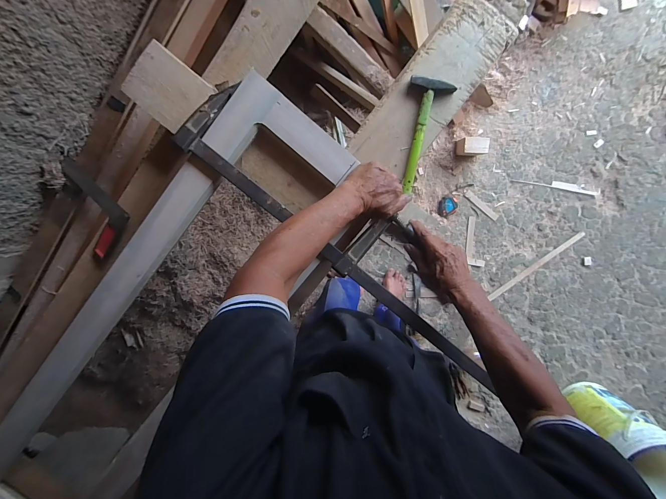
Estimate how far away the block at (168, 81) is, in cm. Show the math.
Edges: (135, 61), (196, 109)
True size ≈ 14.7 cm
Apparent size = √((196 − 135)² + (109 − 61)²) = 78 px
Focal length ≈ 290 px
Distance from the camera = focal length × true size ÷ apparent size = 290 × 14.7 ÷ 78 = 54.7 cm
